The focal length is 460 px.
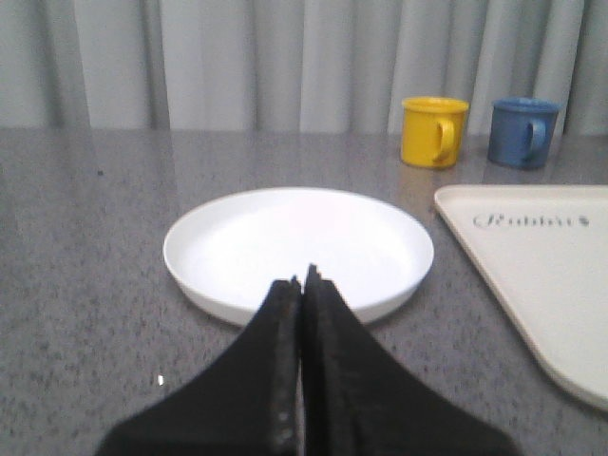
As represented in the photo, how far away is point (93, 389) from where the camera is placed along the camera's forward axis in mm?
220

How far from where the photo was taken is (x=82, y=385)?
22.3 centimetres

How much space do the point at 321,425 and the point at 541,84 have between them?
74.2 centimetres

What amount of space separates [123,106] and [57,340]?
1.722ft

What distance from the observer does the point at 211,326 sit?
10.48 inches

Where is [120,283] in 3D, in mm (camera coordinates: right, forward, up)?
(-121, 307, -50)

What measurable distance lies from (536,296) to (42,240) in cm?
35.5

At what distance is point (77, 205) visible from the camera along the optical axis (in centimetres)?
43.1

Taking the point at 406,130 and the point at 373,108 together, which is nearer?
the point at 406,130

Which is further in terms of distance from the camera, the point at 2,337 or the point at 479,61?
the point at 479,61

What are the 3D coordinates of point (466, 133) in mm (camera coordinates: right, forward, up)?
(252, 728, 114)

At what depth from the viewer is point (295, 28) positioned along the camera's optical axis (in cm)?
68.4

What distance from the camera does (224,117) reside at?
71.5cm

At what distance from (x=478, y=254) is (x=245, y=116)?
1.559ft

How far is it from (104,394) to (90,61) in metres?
0.584

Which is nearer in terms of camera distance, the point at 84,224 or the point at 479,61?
the point at 84,224

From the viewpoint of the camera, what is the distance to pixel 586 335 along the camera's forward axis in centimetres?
26.0

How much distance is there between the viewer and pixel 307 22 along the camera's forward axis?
0.662m

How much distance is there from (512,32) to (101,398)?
68.2 cm

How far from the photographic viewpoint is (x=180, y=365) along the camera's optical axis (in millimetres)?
236

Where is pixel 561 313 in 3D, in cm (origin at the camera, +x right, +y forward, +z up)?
(15.2, 27.8, -6.3)

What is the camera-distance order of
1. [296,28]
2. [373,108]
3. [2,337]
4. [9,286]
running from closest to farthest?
[2,337], [9,286], [296,28], [373,108]

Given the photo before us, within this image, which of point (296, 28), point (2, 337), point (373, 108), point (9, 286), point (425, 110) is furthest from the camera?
point (373, 108)
